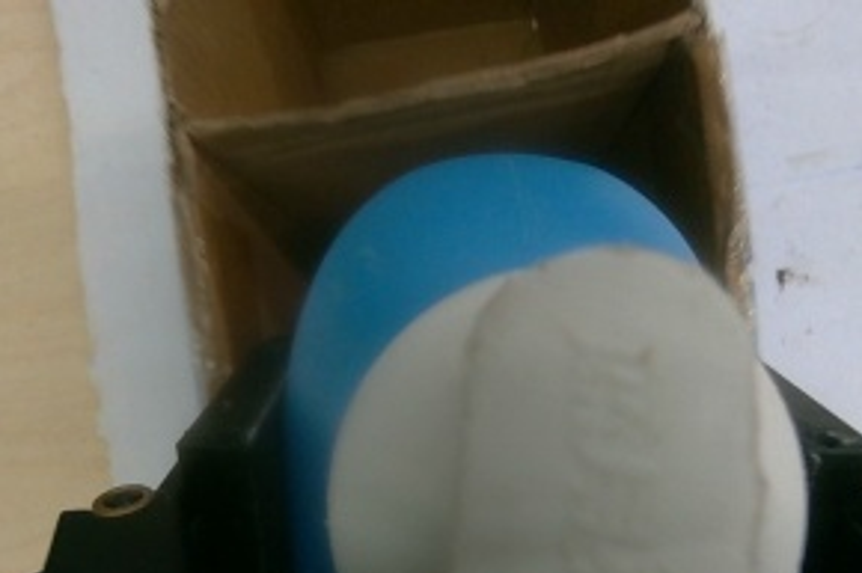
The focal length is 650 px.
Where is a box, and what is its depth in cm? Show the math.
Pixel: (322, 123)
Edges: (177, 191), (728, 113)
Size in pixels = sqrt((728 - 177)^2 + (191 - 113)^2) = 556 px
Physical size ≈ 9.9 cm
Distance = focal length * physical size / size in pixels = 650 * 9.9 / 556 = 11.6 cm
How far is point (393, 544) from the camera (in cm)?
6.3
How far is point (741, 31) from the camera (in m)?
0.27
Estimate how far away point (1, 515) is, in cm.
31.4
